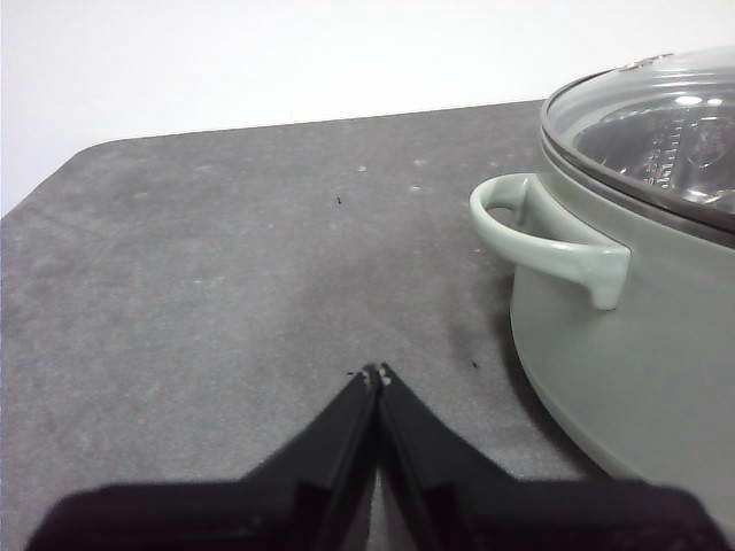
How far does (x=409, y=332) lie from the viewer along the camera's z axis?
33.1cm

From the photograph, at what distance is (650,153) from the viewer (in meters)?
0.29

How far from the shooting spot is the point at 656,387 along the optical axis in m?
0.18

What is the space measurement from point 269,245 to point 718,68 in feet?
1.09

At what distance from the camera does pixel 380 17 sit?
68.6 centimetres

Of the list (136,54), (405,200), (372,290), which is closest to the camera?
(372,290)

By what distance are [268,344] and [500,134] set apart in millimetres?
435

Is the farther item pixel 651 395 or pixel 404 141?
pixel 404 141

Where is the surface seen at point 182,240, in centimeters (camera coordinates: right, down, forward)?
(-17.1, -3.2, 46.1)

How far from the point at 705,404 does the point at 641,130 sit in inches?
6.80

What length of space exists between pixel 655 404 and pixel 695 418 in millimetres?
13

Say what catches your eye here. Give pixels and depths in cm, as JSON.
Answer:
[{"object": "steamer", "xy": [643, 333], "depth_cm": 17.7}, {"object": "lid", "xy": [659, 127], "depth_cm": 28.8}]

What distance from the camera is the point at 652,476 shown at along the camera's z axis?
193 mm

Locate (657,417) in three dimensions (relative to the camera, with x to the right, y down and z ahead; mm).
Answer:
(98, 49, 183)

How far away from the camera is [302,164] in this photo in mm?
602

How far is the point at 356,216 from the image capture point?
477mm

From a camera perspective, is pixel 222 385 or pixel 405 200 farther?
pixel 405 200

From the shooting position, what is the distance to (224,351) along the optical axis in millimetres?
328
